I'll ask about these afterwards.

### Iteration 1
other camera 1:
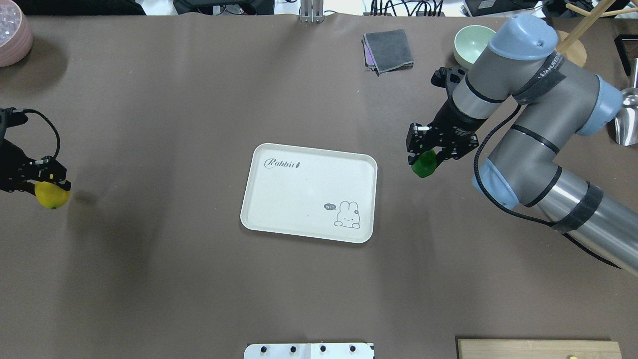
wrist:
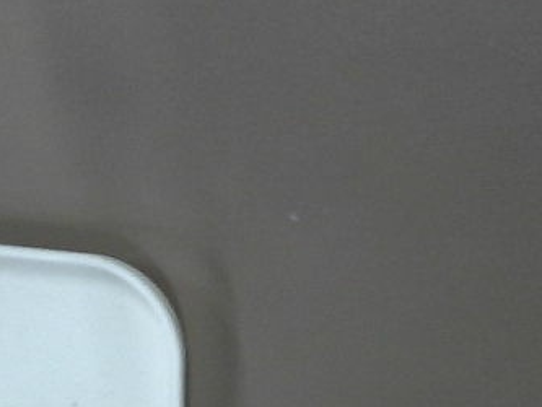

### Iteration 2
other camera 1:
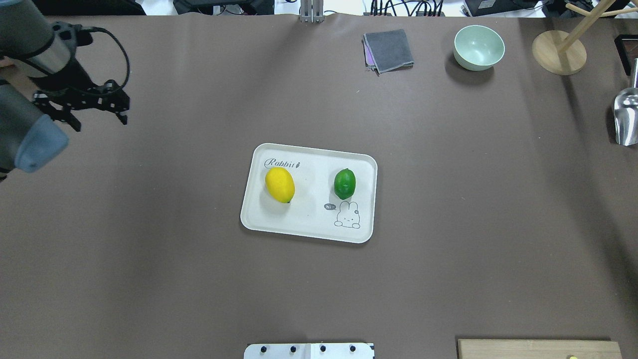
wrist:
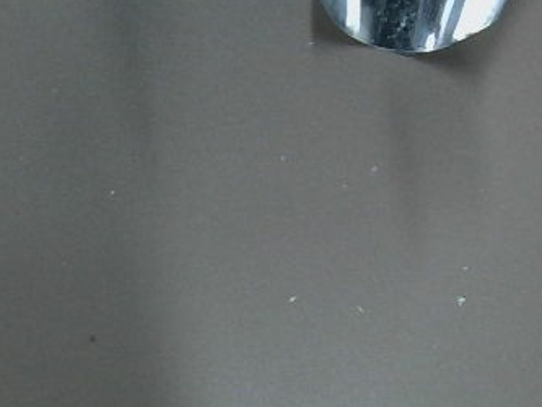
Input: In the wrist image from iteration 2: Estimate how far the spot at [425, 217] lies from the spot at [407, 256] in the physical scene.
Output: 1.7 cm.
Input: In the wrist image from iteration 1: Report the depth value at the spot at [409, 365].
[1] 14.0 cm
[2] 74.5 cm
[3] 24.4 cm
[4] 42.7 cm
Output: 3
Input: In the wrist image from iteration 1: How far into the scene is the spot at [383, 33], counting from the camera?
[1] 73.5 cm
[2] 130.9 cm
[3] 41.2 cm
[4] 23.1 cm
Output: 4
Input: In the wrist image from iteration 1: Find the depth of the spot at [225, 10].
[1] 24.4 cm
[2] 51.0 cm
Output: 1
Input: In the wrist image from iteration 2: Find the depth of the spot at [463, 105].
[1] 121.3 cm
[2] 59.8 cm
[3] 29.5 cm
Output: 3
